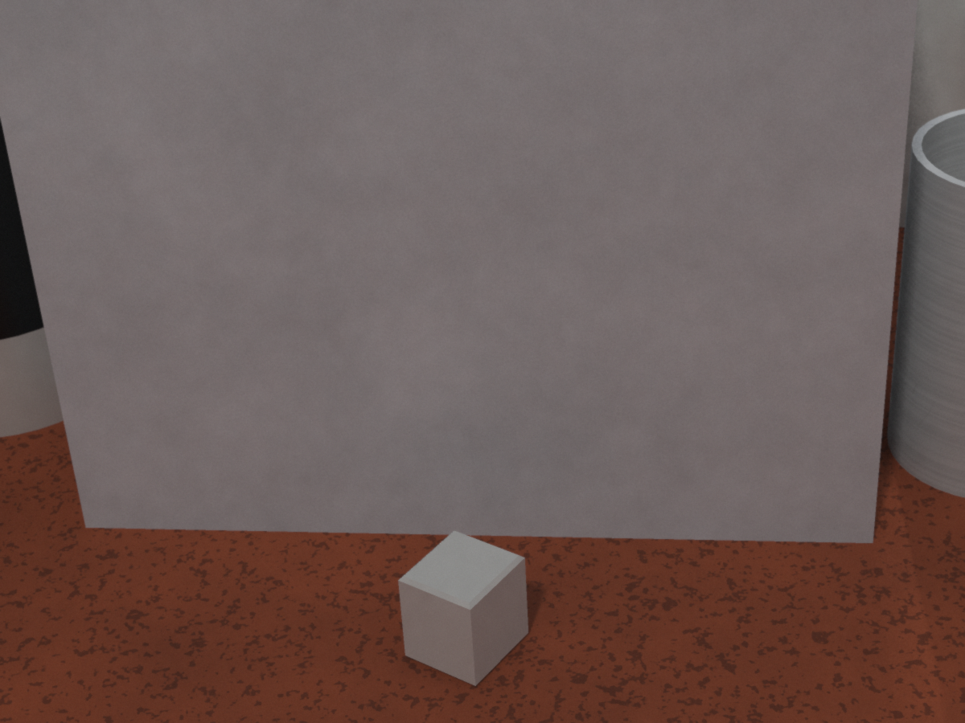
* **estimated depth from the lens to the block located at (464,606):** 503mm
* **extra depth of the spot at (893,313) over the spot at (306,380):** 134mm
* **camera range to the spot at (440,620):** 512mm
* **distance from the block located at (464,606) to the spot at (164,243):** 143mm
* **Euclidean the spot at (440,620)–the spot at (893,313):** 264mm
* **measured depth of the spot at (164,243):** 534mm
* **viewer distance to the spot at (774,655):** 523mm
